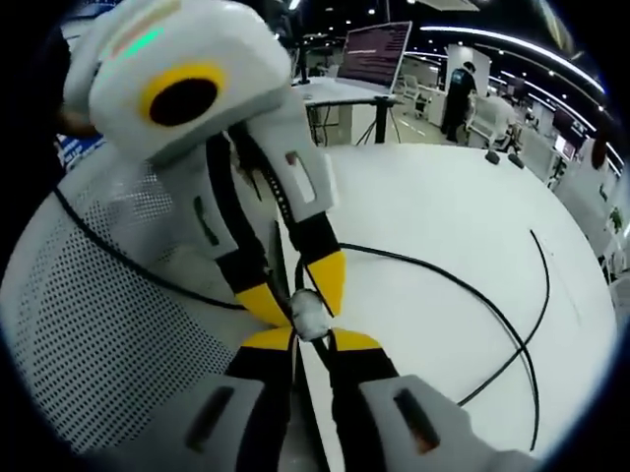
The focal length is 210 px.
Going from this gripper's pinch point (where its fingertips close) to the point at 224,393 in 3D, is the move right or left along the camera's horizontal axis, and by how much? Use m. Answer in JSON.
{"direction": "left", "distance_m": 0.033}

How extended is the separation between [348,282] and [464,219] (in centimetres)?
27.0

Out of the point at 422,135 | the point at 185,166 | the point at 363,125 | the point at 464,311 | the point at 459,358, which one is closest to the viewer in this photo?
the point at 185,166

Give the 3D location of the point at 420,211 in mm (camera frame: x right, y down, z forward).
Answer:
(189, -49, 340)

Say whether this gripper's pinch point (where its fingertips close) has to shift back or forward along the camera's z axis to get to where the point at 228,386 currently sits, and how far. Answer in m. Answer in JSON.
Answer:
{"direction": "back", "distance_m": 0.075}

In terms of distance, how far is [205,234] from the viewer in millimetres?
96

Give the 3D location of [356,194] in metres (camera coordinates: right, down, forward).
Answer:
(0.076, -0.083, 0.375)

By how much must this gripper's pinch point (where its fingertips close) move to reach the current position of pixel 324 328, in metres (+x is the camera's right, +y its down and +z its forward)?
(0.001, -0.010, -0.013)

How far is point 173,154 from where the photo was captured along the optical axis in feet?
0.236

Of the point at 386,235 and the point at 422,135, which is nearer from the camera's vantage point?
the point at 386,235

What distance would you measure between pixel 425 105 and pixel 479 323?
4953mm

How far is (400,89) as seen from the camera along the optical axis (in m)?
3.840

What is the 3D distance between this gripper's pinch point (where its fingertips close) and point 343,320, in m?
0.103

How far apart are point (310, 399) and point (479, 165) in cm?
75.9

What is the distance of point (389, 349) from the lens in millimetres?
193

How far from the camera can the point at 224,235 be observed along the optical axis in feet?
0.322

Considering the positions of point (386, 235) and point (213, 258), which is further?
point (386, 235)

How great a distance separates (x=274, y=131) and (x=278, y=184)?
2.7 centimetres

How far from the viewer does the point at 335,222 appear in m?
0.326

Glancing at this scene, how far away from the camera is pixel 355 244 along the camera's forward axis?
0.966 feet

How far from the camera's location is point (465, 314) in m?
0.208

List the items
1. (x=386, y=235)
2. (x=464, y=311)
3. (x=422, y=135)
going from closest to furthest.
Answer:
(x=464, y=311) → (x=386, y=235) → (x=422, y=135)

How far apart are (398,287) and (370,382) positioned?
207mm

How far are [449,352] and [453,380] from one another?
0.036 m

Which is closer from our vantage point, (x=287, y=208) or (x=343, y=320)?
(x=287, y=208)

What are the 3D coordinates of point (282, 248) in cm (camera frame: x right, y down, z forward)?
(-4.9, 1.4, 29.8)

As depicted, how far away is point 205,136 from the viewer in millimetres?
73
